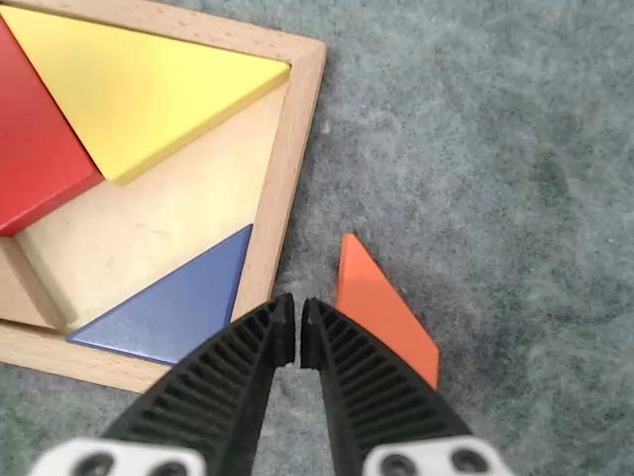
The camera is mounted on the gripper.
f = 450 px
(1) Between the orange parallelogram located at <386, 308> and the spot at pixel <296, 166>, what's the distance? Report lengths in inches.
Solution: 2.1 inches
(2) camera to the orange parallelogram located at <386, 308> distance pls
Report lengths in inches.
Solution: 5.6 inches
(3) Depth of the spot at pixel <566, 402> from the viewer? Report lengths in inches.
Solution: 5.9 inches
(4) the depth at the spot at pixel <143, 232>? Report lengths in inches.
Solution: 6.0 inches
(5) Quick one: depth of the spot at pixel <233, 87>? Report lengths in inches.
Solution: 5.8 inches
